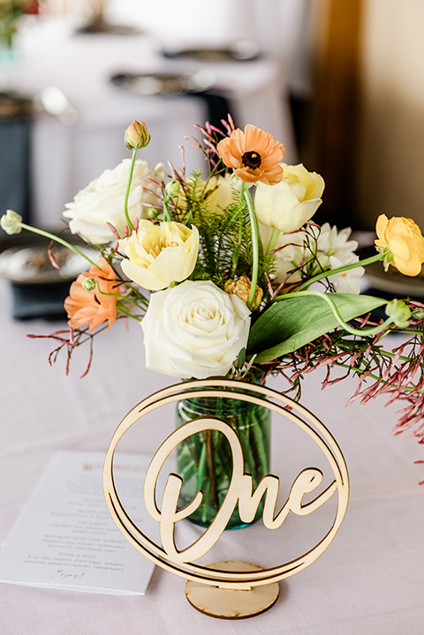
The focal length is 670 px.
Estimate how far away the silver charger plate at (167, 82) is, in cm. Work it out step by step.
Endpoints: (111, 83), (213, 83)
Physical span ≈ 33.5 cm
Span in the image = 213 - 111 = 102 px
Distance from the camera = focal length * physical span / span in the image = 670 * 33.5 / 102 = 220.0 cm
